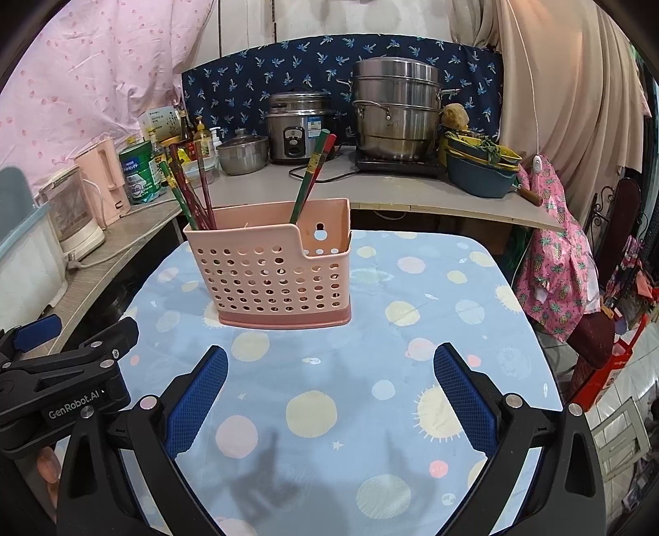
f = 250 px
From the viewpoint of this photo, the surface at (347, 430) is 22.0 centimetres away.
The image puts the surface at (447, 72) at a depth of 72.6 centimetres.
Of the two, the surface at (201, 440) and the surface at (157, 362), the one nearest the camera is the surface at (201, 440).
